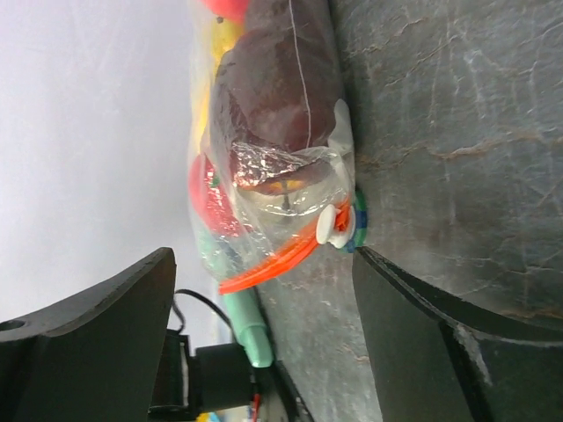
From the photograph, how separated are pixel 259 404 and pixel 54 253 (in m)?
0.41

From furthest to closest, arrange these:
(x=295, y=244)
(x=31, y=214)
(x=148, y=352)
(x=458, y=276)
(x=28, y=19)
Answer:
(x=31, y=214) > (x=28, y=19) > (x=295, y=244) > (x=458, y=276) > (x=148, y=352)

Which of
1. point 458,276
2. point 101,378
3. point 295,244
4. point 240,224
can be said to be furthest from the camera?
point 240,224

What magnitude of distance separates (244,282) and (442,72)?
0.20 meters

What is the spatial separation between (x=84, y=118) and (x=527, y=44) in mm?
574

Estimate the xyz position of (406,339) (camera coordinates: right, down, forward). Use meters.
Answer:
(0.030, 0.031, 0.093)

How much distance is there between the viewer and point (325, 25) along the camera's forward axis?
20.6 cm

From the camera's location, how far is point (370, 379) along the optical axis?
0.20 metres

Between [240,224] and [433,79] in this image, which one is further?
[240,224]

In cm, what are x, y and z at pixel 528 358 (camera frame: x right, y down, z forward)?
(3.3, 2.0, 5.1)

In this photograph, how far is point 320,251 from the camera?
25.3cm

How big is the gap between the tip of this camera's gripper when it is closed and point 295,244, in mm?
42

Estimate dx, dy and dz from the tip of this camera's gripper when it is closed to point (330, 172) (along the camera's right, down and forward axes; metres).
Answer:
(0.028, -0.034, 0.014)

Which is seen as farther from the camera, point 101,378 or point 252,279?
point 252,279

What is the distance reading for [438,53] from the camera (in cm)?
14.5

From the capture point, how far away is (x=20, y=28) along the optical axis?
1.628 ft

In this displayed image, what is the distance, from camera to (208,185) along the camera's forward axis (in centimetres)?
26.3

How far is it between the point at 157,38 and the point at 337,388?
0.53m

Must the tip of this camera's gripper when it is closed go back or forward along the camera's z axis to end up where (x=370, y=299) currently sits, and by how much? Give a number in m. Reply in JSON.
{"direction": "back", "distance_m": 0.023}

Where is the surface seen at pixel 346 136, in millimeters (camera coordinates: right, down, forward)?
(30, -35, 181)

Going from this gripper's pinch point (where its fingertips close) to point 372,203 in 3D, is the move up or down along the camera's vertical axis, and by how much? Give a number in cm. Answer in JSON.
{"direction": "up", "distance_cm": 2.1}

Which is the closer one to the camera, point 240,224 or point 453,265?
point 453,265

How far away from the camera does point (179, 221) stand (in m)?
0.64

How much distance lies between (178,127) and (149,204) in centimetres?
13.3

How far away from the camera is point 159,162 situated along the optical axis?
60.1 centimetres

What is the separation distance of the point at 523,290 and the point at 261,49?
0.488 ft

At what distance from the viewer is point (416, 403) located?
88 mm
